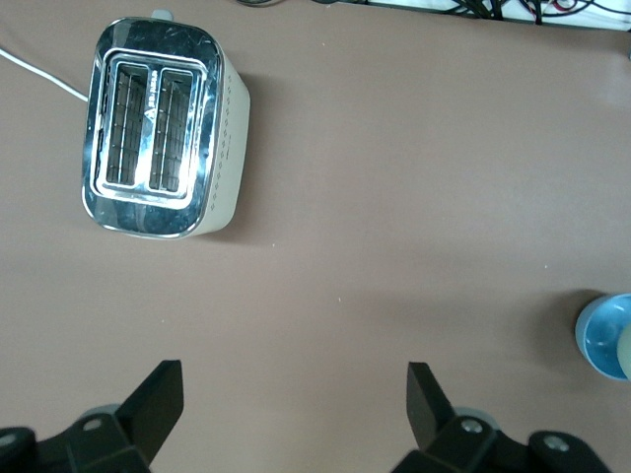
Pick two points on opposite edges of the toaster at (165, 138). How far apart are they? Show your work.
Actual span ≈ 25.0 cm
Edge pixels: (155, 237), (177, 22)
Span in pixels = √((177 - 155)² + (237 - 22)²) = 216 px
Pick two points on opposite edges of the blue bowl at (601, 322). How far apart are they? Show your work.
Actual span ≈ 11.5 cm
Edge pixels: (600, 373), (604, 296)
Span in pixels = √((604 - 600)² + (373 - 296)²) = 77 px
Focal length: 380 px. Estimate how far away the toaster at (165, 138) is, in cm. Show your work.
Depth = focal length × actual span / span in pixels = 380 × 25.0 / 216 = 44.0 cm
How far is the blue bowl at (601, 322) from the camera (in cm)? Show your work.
Depth = focal length × actual span / span in pixels = 380 × 11.5 / 77 = 56.8 cm
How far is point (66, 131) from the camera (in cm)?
62.1
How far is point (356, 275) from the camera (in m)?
0.629
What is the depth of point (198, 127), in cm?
44.4
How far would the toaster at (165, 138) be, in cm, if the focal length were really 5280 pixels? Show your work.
Depth = focal length × actual span / span in pixels = 5280 × 25.0 / 216 = 611.1 cm
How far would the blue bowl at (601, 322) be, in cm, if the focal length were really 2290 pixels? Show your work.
Depth = focal length × actual span / span in pixels = 2290 × 11.5 / 77 = 342.0 cm
